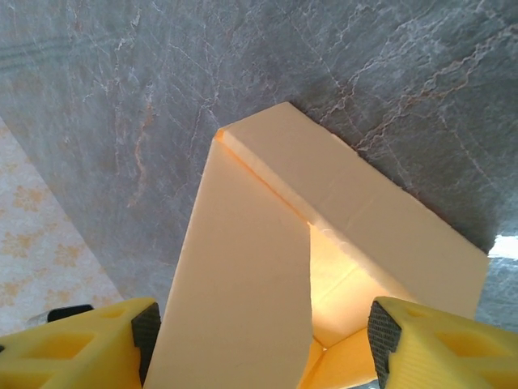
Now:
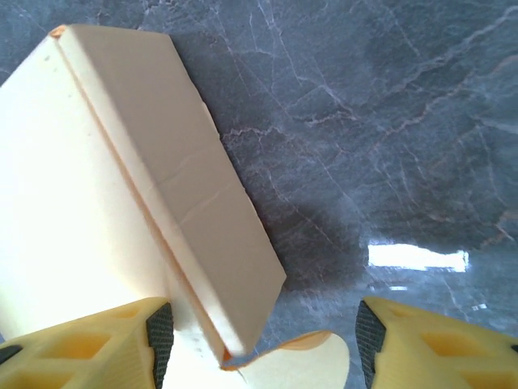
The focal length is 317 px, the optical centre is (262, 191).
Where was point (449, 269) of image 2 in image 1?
out of view
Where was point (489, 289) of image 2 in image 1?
out of view
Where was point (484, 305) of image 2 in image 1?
out of view
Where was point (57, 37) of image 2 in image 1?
moved
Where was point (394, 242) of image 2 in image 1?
out of view
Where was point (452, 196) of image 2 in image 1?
out of view
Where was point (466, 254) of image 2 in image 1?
out of view
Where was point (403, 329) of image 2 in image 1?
on the gripper
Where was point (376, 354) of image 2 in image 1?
on the gripper
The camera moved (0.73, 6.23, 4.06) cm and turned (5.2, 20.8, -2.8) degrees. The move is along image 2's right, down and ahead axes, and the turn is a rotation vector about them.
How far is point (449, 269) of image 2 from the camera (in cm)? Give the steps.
In image 1: out of view, so can't triangulate
Depth ≈ 10.4 cm
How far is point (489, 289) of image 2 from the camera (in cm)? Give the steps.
In image 1: out of view, so can't triangulate
Depth ≈ 10.1 cm
